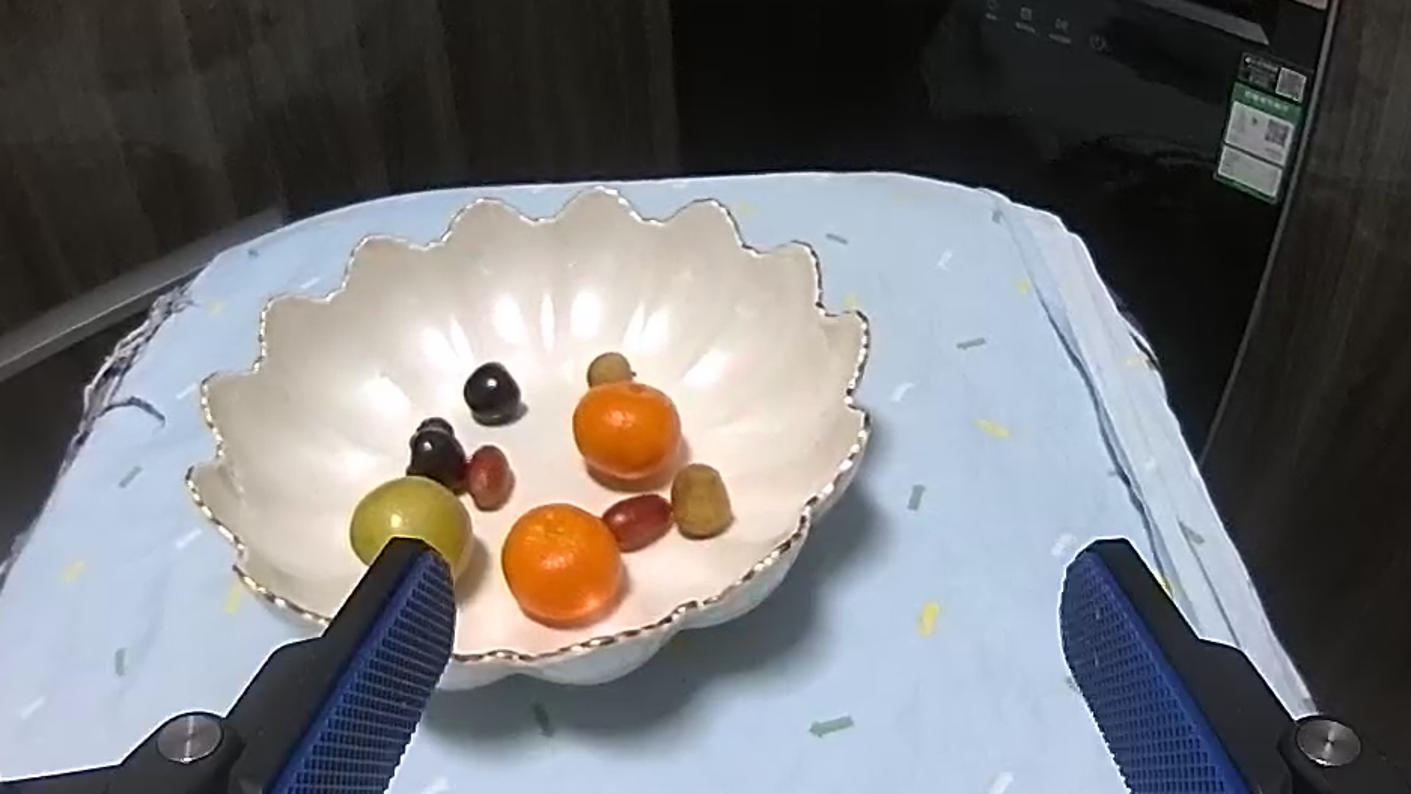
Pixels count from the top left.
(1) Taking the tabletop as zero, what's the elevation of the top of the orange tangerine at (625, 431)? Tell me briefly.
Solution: Its top is 3.9 cm up.
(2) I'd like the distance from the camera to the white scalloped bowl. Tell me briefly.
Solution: The camera is 45.9 cm from the white scalloped bowl.
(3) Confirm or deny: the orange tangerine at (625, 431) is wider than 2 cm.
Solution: yes
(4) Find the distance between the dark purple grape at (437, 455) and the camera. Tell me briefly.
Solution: Its depth is about 37.4 cm.
